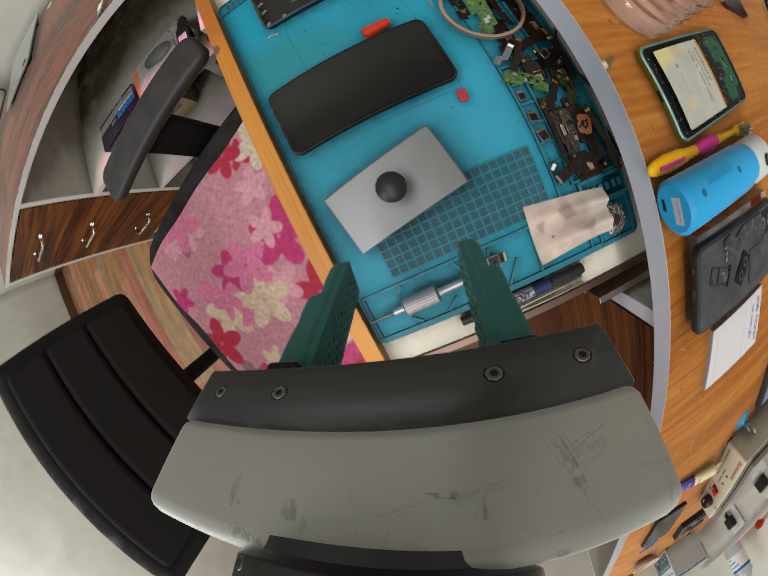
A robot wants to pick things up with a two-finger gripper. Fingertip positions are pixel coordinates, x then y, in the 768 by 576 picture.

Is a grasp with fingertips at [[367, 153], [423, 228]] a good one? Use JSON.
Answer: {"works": true}

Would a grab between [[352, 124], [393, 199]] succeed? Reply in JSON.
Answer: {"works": false, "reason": "finger_hits_object"}

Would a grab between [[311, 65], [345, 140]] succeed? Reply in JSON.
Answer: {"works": true}

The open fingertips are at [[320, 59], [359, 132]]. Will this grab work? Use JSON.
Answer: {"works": true}

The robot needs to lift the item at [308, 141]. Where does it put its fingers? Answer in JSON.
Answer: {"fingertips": [[339, 49], [381, 122]]}

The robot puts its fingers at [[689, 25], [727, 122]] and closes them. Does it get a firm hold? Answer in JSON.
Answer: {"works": true}

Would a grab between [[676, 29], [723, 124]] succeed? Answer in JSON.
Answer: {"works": true}

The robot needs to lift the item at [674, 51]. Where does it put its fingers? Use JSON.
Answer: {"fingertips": [[676, 28], [721, 126]]}

